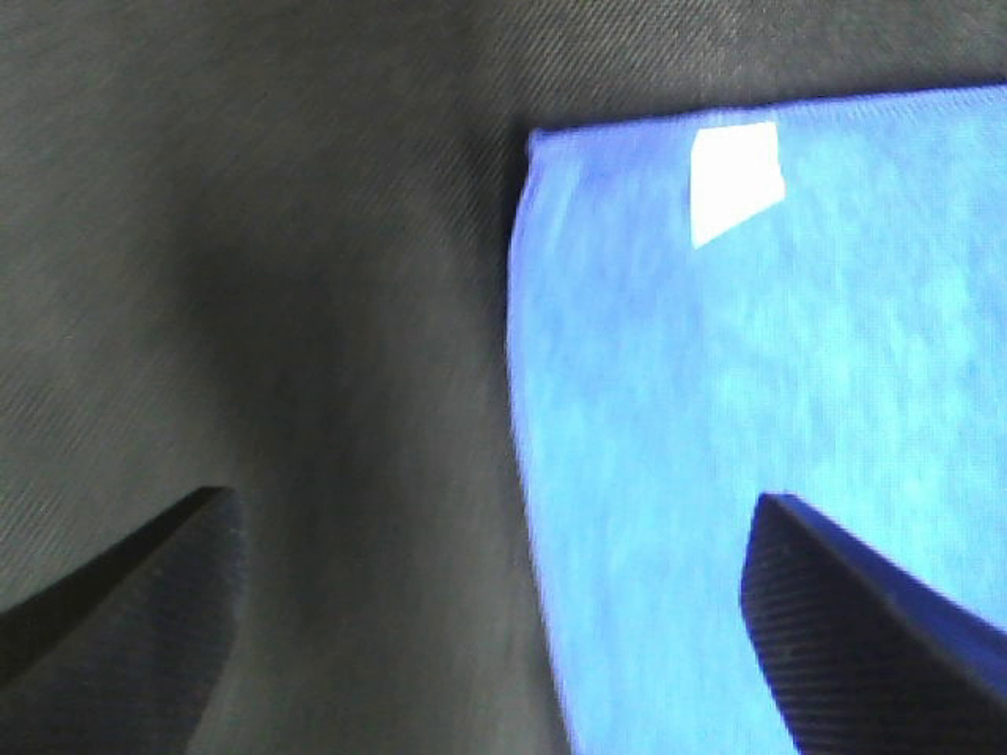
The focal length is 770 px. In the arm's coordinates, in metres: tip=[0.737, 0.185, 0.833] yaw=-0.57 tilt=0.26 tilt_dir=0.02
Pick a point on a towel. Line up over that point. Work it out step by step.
Towel: at (754, 394)
Going straight down, the gripper lands at: (416, 380)
Offset right in the picture ≈ 0.102 m
Offset up in the picture ≈ -0.008 m
Picture right, in the arm's axes = (cos(yaw), sin(yaw)) = (cos(-0.57), sin(-0.57)) = (0.842, -0.540)
Picture up, in the arm's axes = (-sin(yaw), cos(yaw)) = (0.540, 0.842)
Move = offset right · picture right + offset up · picture up = 0.102 · (0.842, -0.540) + (-0.008) · (0.540, 0.842) = (0.082, -0.062) m
Target = tip + move = (0.737, 0.185) + (0.082, -0.062) = (0.819, 0.123) m
Distance to move = √(0.082² + (-0.062)²) = 0.103 m
Lined up already (within 0.02 m)? 0.103 ≥ 0.02, so no
